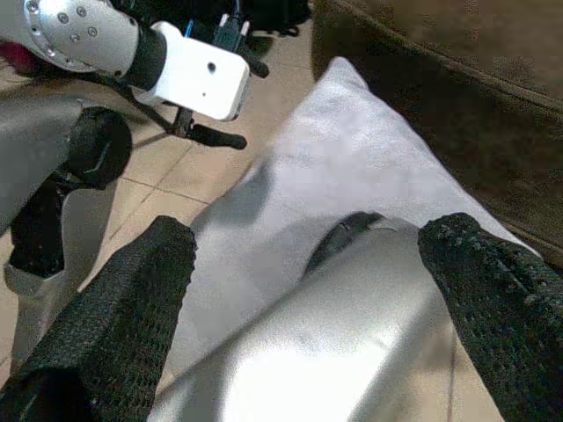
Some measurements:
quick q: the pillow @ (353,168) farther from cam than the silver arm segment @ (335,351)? yes
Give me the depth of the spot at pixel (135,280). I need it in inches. I'd say 2.7 inches.
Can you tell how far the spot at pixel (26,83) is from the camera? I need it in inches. Close to 38.0 inches.
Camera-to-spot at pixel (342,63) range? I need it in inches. That's 15.1 inches.
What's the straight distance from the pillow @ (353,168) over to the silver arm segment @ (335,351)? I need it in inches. 7.3 inches or so.
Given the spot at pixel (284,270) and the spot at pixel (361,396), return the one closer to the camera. That's the spot at pixel (361,396).
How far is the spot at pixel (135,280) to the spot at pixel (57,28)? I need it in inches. Somewhere around 8.3 inches.
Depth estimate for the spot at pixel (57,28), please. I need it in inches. Somewhere near 8.2 inches.
